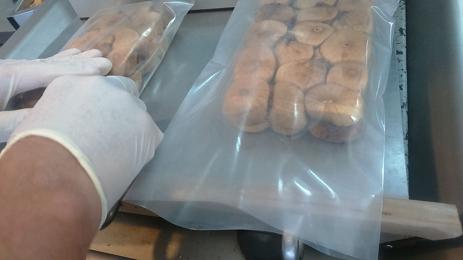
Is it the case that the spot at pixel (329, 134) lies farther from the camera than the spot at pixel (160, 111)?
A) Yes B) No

B)

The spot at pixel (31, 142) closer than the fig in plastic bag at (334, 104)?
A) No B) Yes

B)

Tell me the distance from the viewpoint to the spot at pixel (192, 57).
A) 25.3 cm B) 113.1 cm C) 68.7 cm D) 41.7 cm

D)

